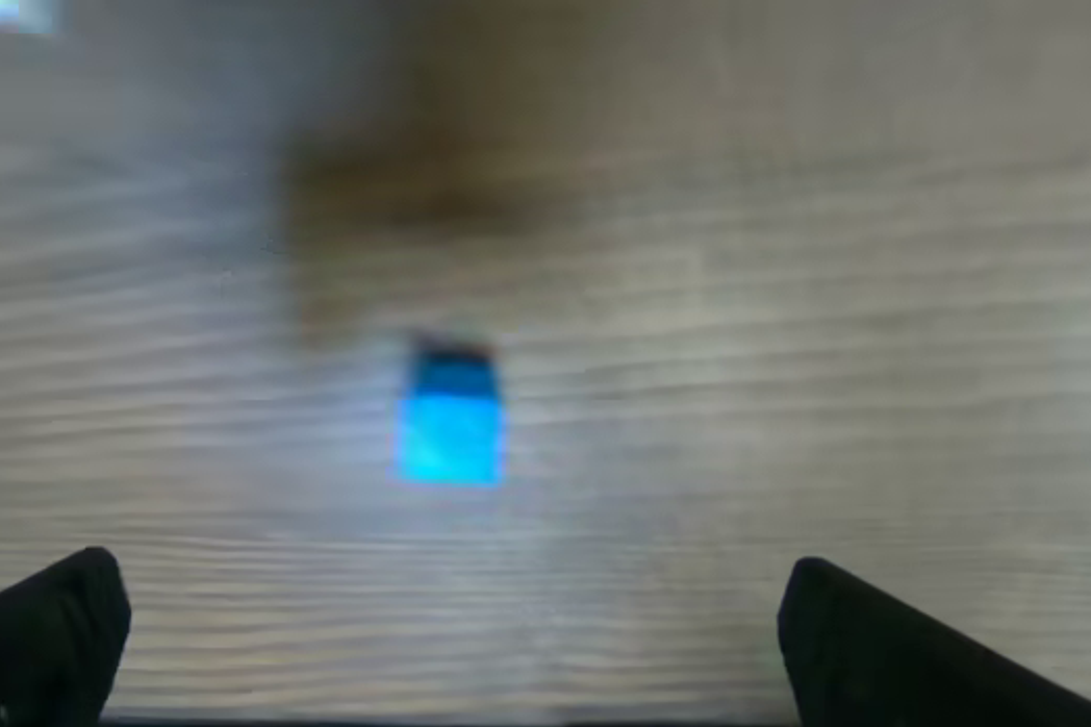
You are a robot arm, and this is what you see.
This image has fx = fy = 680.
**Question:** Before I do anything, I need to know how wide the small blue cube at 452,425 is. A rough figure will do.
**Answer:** 3 cm

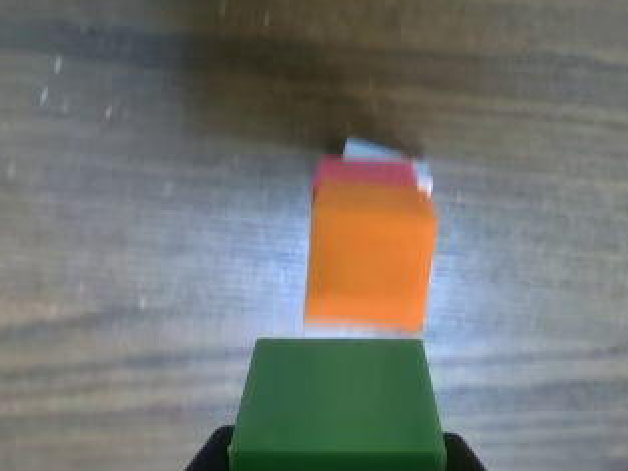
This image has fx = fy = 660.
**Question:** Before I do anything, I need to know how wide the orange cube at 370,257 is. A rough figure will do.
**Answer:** 3 cm

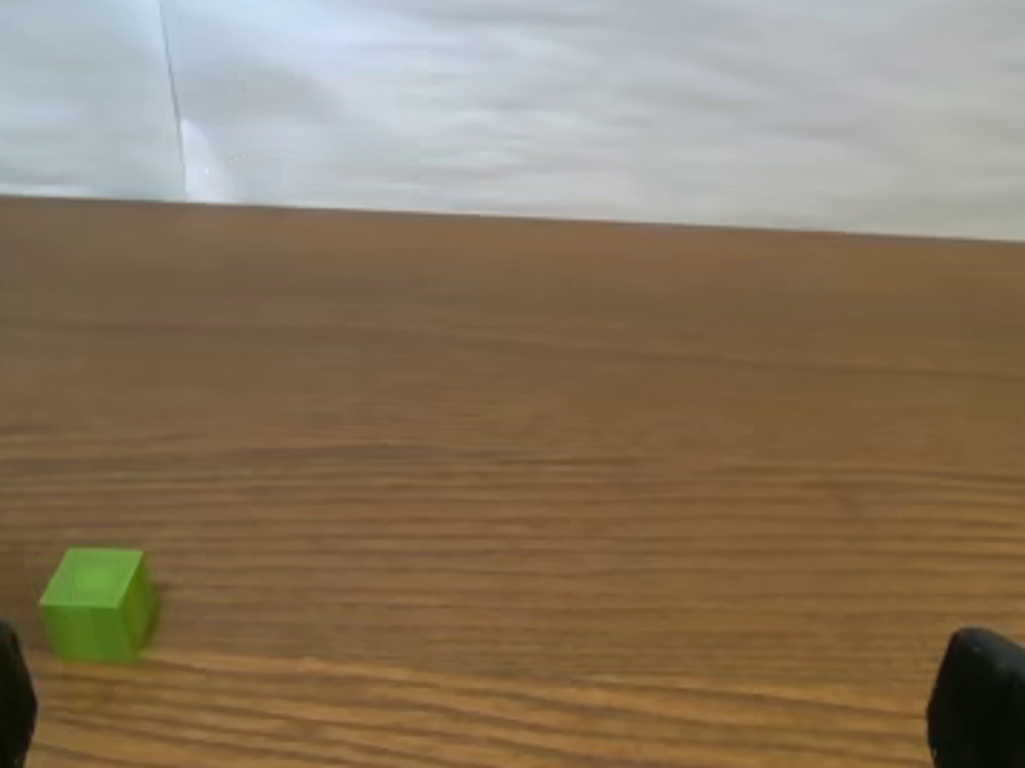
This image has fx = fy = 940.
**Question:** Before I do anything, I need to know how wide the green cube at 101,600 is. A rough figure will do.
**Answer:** 4 cm

